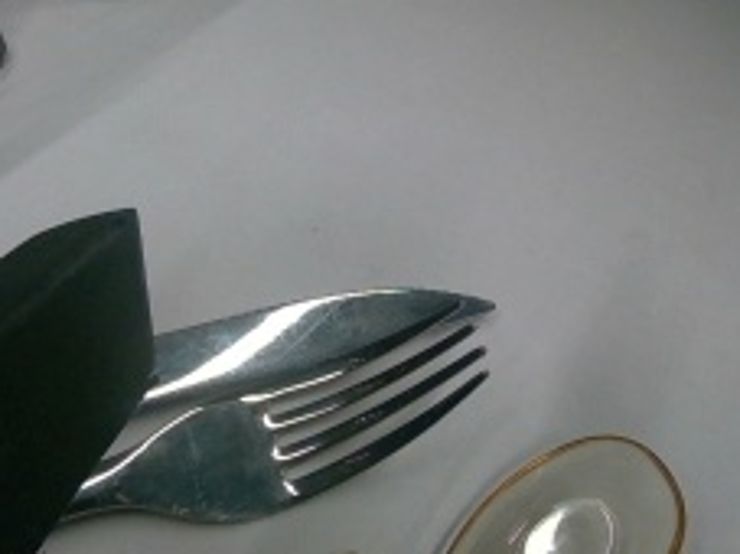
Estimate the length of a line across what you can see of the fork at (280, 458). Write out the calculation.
Physical size: about 2.1 cm
Endpoints: (261, 395), (295, 504)
Size in pixels = sqrt((295 - 261)^2 + (504 - 395)^2) = 114 px
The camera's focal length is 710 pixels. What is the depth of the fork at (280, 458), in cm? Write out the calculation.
Depth = focal length * physical size / size in pixels = 710 * 2.1 / 114 = 13.1 cm
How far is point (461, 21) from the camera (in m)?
0.226
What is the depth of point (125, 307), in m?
0.080
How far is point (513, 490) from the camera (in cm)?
13.1
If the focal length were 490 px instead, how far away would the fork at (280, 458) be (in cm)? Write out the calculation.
Depth = focal length * physical size / size in pixels = 490 * 2.1 / 114 = 9.0 cm
